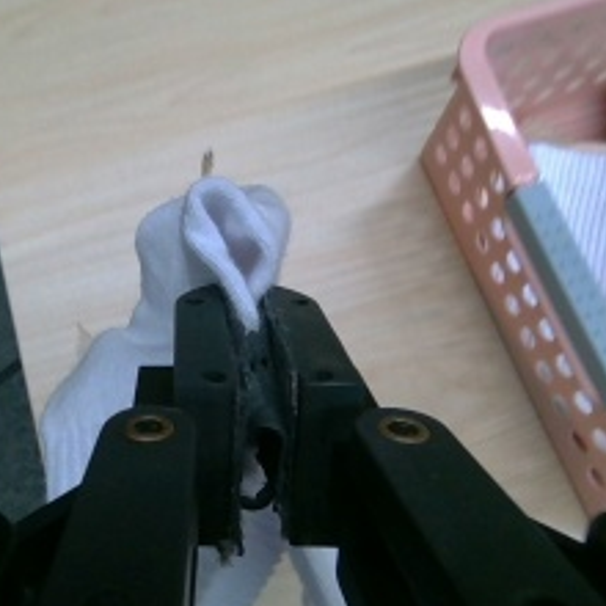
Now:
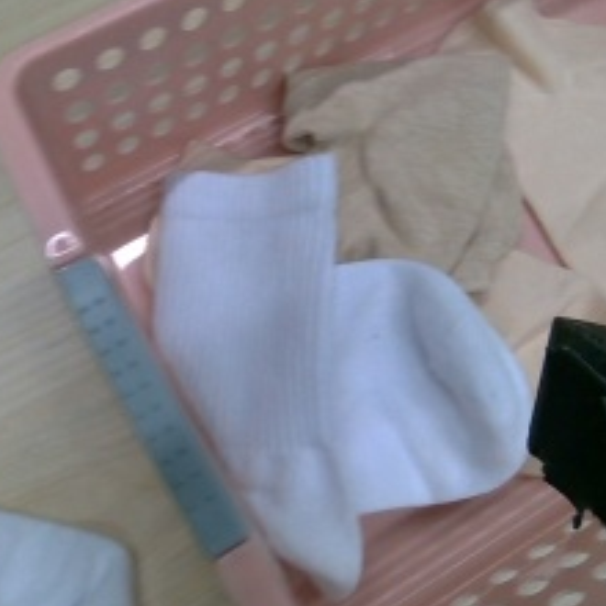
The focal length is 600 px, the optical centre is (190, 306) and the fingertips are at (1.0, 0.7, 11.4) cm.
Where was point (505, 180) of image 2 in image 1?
out of view
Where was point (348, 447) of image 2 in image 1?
out of view
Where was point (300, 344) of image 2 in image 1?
out of view
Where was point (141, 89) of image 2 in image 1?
[536, 67]
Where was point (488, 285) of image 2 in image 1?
out of view
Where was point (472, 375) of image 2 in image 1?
out of view
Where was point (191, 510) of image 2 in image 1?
out of view
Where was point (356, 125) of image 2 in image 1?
out of view
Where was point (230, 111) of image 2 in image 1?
[564, 98]
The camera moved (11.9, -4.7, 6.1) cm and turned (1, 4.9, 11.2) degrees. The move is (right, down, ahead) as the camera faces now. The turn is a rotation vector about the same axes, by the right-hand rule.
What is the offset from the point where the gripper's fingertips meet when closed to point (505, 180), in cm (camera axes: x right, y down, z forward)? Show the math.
Match in image 1: out of view, so can't triangulate
Estimated depth ~ 23.4 cm
Right of the camera = (x - centre x) * depth / focal length = (505 - 190) * 23.4 / 600 = 12.3 cm
Down from the camera = (y - centre y) * depth / focal length = (180 - 306) * 23.4 / 600 = -4.9 cm
From the fingertips = (right, down, depth) - fingertips = (12.3, -4.9, 23.4) - (1.0, 0.7, 11.4) = (11.3, -5.6, 12.0) cm
Would closing now pinch that exact spot? no
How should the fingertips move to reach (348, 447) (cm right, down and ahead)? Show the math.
Match in image 1: out of view, so can't triangulate
Estimated depth ~ 19.5 cm
Right of the camera = (x - centre x) * depth / focal length = (348 - 190) * 19.5 / 600 = 5.1 cm
Down from the camera = (y - centre y) * depth / focal length = (447 - 306) * 19.5 / 600 = 4.6 cm
From the fingertips = (right, down, depth) - fingertips = (5.1, 4.6, 19.5) - (1.0, 0.7, 11.4) = (4.1, 3.9, 8.1) cm
Would closing now pinch that exact spot? no
